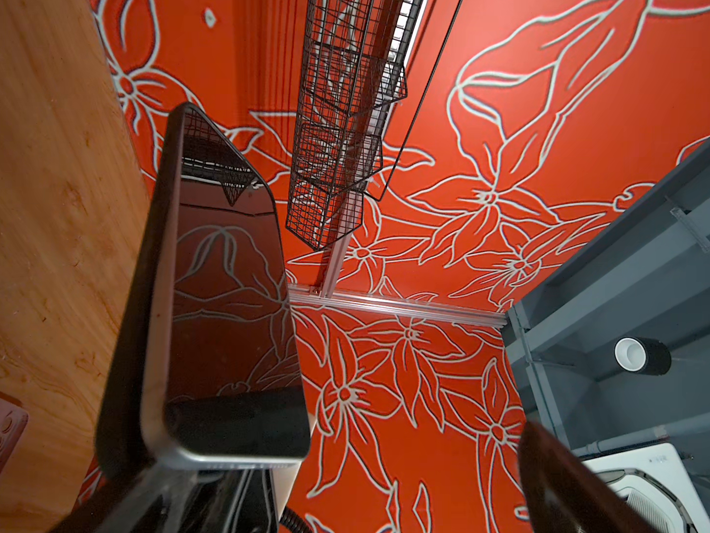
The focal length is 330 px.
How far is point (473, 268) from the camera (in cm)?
82.7
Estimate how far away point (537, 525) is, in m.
0.087
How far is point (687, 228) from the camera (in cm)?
176.6
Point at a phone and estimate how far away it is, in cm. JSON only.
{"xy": [225, 417], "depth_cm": 9.9}
